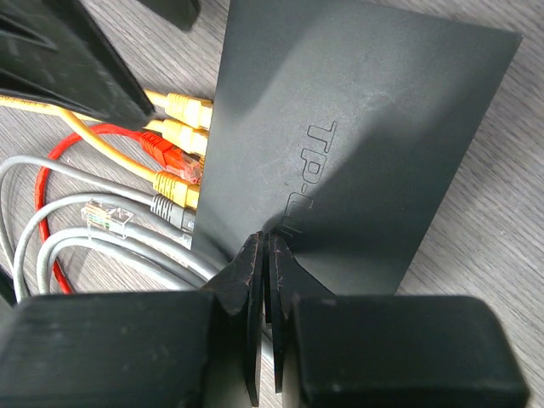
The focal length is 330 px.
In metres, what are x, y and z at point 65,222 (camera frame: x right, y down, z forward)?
(-0.162, 0.015, 0.257)

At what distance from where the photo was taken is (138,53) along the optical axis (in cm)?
18.2

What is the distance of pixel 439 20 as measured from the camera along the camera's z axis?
0.329ft

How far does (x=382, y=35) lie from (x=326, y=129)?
36 mm

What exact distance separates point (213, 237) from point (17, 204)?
216mm

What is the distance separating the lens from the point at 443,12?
12.1 cm

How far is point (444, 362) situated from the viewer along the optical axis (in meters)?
0.031

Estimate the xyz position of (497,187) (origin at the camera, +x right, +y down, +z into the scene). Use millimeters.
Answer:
(89, -6, 131)

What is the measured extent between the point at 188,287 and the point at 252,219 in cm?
4.6

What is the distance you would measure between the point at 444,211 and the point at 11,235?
34.7 cm

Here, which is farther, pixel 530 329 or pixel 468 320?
pixel 530 329

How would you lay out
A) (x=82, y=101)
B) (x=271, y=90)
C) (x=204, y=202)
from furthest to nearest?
1. (x=204, y=202)
2. (x=271, y=90)
3. (x=82, y=101)

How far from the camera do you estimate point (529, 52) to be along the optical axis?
0.377ft

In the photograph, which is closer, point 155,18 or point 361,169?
point 361,169

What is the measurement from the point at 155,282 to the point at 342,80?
188 millimetres

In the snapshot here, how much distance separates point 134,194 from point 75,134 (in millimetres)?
63

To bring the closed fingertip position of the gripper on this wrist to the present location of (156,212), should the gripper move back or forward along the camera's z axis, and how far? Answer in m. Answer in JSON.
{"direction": "forward", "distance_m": 0.036}

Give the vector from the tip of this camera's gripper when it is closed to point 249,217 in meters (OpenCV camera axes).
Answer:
(-0.008, -0.012, 0.003)

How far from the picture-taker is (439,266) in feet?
0.492

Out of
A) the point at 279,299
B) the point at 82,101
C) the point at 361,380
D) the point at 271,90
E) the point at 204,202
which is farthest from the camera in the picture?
the point at 204,202

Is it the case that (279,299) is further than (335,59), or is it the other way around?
(335,59)

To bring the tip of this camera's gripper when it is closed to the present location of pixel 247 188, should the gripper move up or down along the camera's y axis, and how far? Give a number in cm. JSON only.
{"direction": "up", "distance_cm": 2.5}

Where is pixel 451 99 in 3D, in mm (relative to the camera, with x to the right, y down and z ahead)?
(56, -33, 104)

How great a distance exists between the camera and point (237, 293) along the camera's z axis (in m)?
0.082

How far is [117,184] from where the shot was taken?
211 mm

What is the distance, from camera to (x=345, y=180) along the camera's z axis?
0.415 ft

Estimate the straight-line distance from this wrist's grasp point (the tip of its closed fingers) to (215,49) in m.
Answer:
0.098
